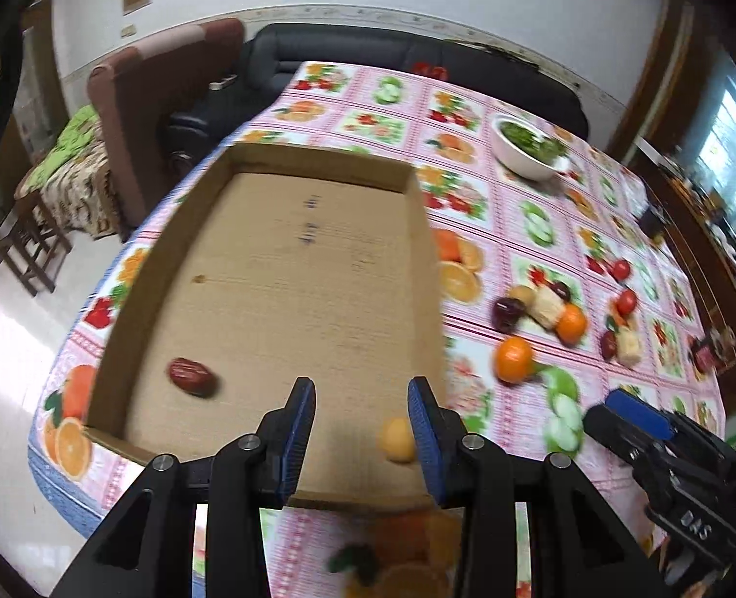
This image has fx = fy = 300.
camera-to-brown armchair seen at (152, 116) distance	83.7 cm
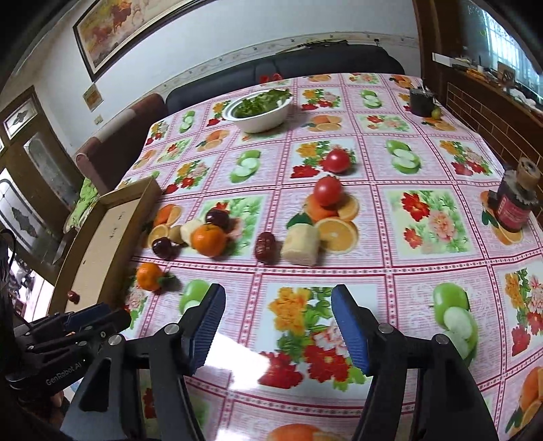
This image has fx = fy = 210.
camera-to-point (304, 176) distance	27.4 cm
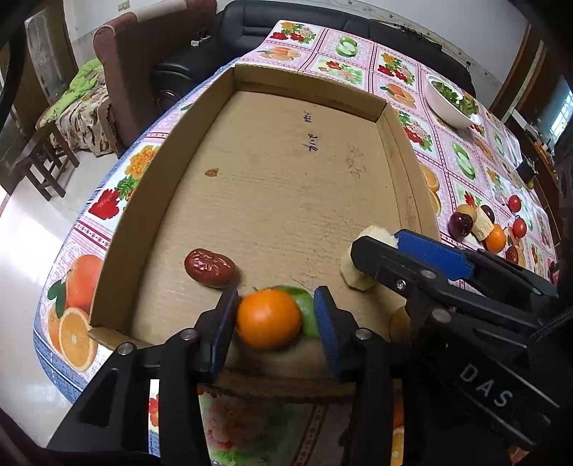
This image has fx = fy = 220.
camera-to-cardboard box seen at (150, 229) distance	13.5 cm
